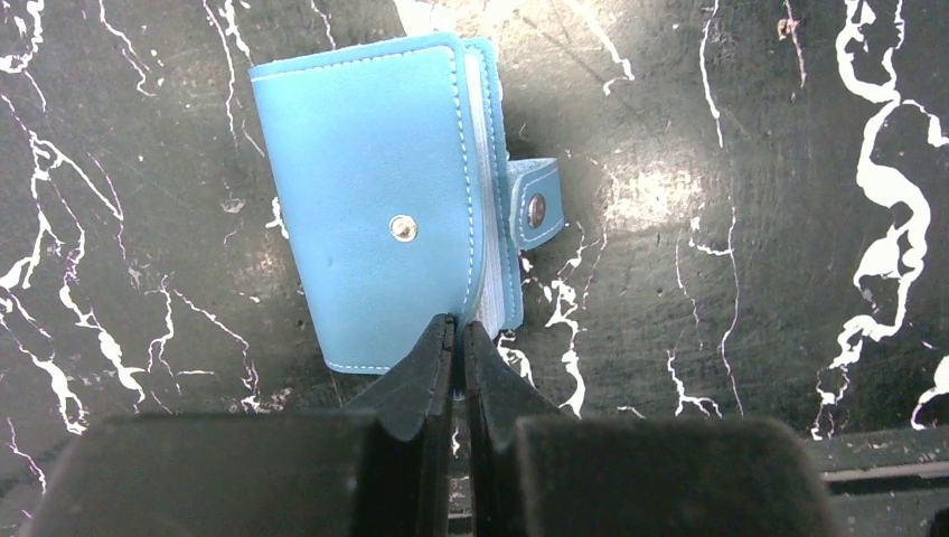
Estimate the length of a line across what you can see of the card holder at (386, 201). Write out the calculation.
Real span ≈ 8.8 cm
Edge pixels: (288, 226), (558, 165)
Span in pixels = √((558 - 288)² + (226 - 165)²) = 277 px
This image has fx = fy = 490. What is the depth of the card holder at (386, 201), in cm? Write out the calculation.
Distance = focal length × real span / span in pixels = 490 × 8.8 / 277 = 15.6 cm
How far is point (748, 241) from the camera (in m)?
0.175
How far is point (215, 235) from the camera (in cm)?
18.6
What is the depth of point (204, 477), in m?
0.031
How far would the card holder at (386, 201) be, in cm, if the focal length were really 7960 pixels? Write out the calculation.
Distance = focal length × real span / span in pixels = 7960 × 8.8 / 277 = 252.9 cm
